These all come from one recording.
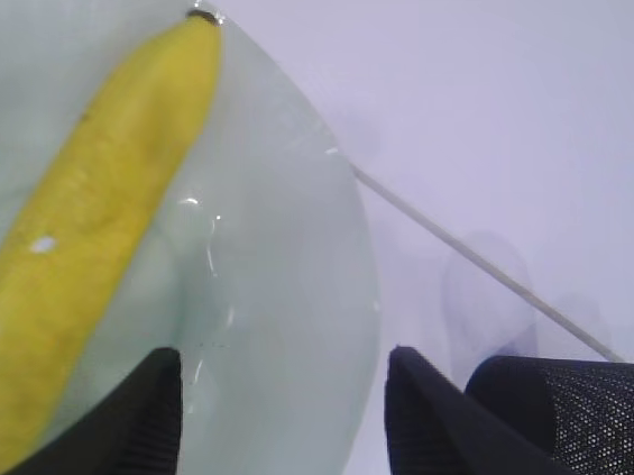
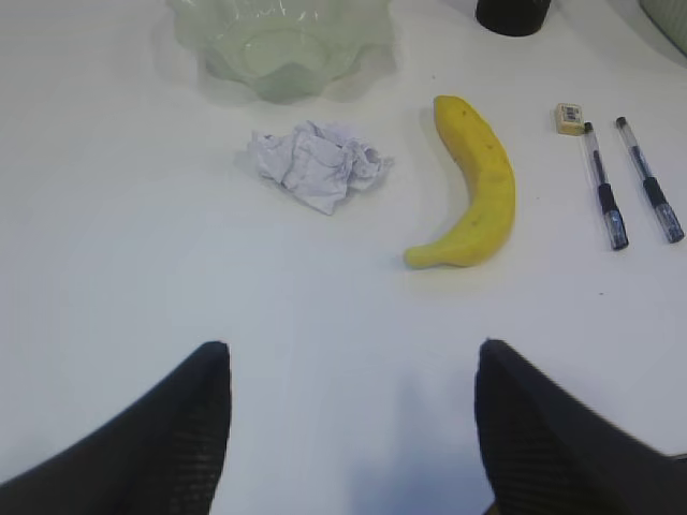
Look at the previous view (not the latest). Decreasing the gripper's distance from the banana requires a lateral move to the left.
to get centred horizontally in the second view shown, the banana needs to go left.
